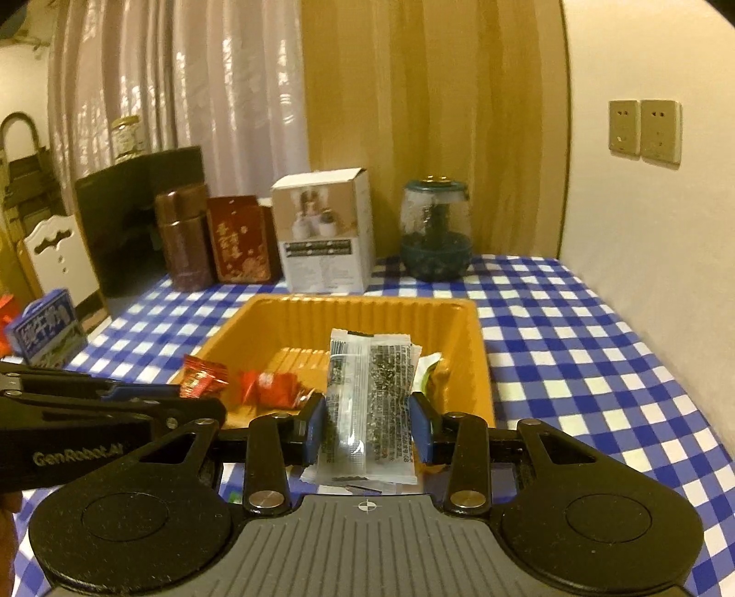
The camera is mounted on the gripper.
Query: The spot at (620, 472) vs the spot at (119, 182): is the first one nearer the camera?
1) Yes
2) No
Result: 1) Yes
Query: The spot at (454, 482) vs the spot at (281, 207): is the first one nearer the camera?
1) No
2) Yes
Result: 2) Yes
Query: The spot at (178, 105) vs the spot at (172, 328): is the first one nearer the camera?
1) Yes
2) No
Result: 2) No
